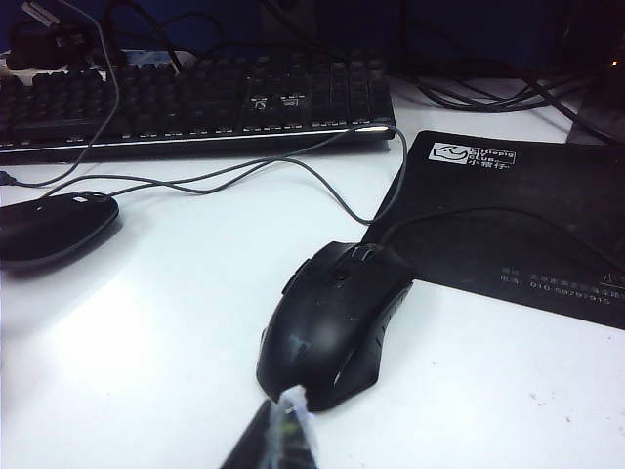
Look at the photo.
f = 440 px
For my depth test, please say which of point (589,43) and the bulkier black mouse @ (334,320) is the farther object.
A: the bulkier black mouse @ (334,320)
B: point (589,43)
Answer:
B
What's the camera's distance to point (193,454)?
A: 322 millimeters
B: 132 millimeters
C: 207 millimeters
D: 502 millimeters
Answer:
C
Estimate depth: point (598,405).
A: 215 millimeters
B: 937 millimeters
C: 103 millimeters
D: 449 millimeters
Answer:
A
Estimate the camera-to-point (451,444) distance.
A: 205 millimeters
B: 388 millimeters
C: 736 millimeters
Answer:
A
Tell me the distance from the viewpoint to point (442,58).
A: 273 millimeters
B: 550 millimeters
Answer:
B
